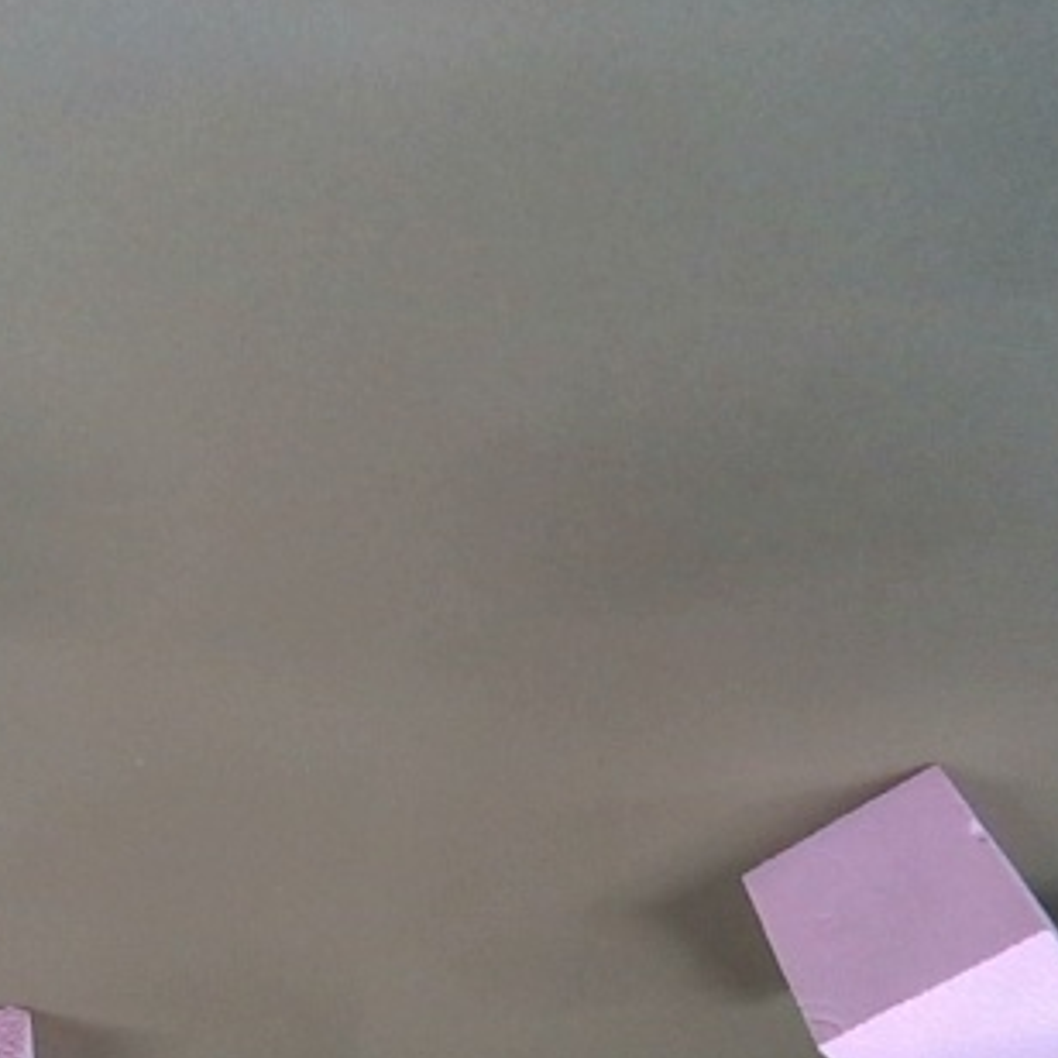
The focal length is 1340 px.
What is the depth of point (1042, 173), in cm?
25.8
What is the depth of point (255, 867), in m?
0.35
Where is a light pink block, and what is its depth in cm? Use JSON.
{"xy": [942, 994], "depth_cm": 31.2}
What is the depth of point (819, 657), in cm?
32.6
